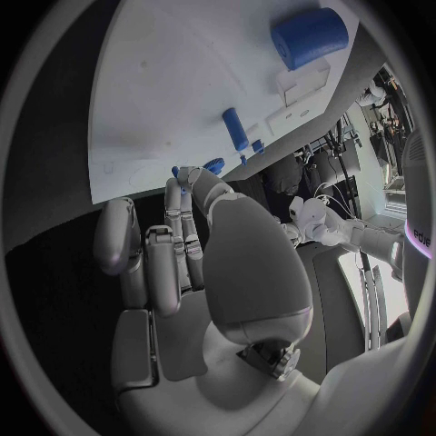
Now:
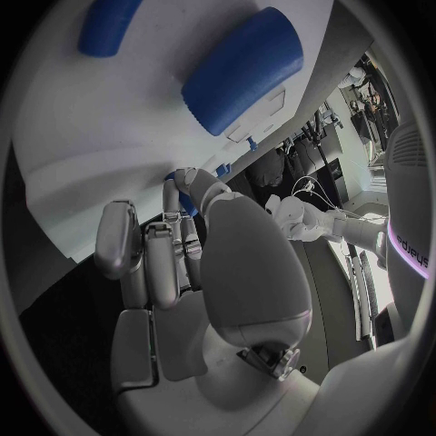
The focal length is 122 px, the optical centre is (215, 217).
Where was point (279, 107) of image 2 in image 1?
[322, 85]
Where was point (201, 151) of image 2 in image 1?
[252, 107]
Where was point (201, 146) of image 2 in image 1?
[254, 101]
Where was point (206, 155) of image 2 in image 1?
[253, 117]
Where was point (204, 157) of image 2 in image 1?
[251, 119]
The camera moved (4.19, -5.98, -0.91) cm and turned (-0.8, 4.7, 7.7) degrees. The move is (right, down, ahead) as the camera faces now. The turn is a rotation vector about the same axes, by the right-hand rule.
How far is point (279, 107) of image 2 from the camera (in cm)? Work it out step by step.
In image 1: (322, 85)
Lens distortion: too large to triangulate
Estimated depth ~ 10.0 cm
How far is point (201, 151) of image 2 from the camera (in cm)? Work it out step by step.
In image 1: (252, 107)
Lens distortion: too large to triangulate
Estimated depth ~ 14.9 cm
